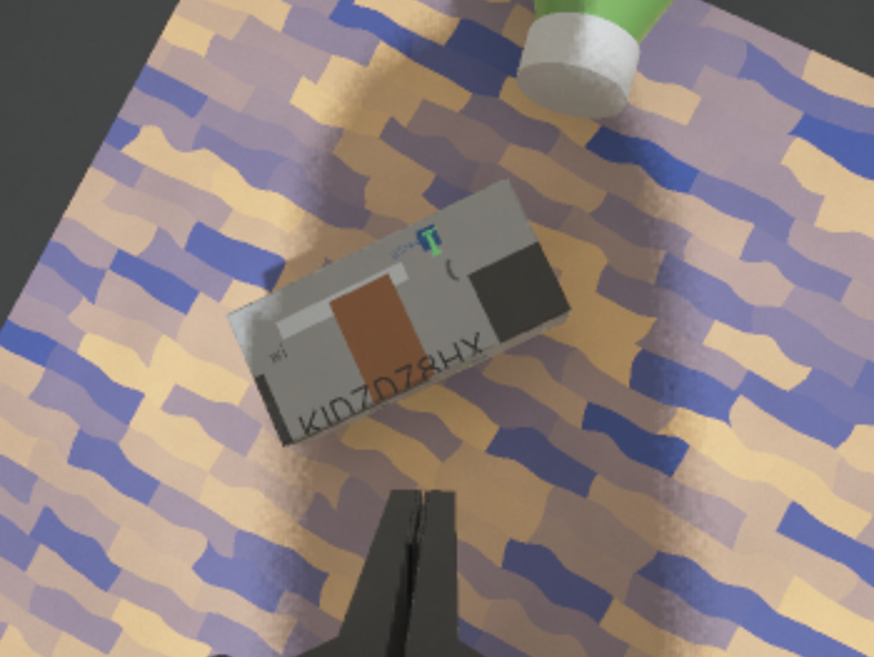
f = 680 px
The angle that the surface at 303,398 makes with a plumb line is 90 degrees.
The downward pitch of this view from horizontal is 81 degrees.
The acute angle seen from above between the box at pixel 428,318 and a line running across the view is 25 degrees.
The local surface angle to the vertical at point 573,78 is 1 degree.
